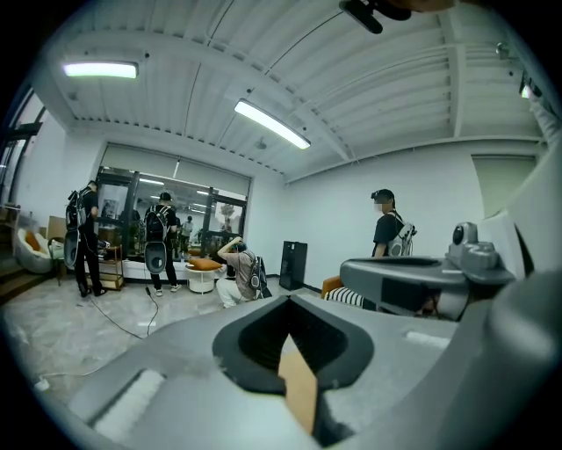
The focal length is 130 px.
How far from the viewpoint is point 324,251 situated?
103.80 inches

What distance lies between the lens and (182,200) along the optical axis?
7.848 feet

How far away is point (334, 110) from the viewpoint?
137.2 cm

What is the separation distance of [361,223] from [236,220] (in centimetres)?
277.1

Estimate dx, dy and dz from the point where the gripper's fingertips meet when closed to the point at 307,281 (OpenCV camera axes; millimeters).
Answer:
(490, 1123, 2746)

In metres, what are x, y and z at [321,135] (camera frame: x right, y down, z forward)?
(0.542, -1.410, 1.710)

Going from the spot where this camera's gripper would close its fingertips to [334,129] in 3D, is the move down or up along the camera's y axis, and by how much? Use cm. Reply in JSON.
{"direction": "up", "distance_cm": 163.3}

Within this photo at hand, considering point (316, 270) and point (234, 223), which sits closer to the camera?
point (316, 270)

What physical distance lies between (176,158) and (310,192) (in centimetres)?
309.3

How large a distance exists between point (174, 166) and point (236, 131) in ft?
5.011

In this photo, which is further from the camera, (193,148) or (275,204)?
(275,204)

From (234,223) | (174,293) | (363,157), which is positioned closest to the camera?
(174,293)

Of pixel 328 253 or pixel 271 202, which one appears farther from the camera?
pixel 271 202

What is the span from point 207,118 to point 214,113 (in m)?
0.184

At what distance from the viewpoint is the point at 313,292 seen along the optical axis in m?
2.648

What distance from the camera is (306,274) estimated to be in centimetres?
289.2

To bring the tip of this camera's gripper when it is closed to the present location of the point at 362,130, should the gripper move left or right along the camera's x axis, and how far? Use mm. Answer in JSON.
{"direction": "right", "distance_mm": 1185}

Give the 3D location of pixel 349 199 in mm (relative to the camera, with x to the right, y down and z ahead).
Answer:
(1206, -566, 2352)

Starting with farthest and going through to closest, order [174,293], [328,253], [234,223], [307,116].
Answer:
[234,223] > [328,253] > [174,293] > [307,116]

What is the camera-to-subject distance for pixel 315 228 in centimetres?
285.0

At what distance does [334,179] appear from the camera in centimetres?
262.2

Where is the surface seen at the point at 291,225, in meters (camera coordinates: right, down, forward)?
(0.163, -0.107, 3.390)

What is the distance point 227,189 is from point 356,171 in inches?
112.51

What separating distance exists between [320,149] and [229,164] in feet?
6.579

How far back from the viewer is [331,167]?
99.66 inches

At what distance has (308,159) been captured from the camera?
2.731 metres

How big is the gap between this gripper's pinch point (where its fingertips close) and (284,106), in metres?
1.996
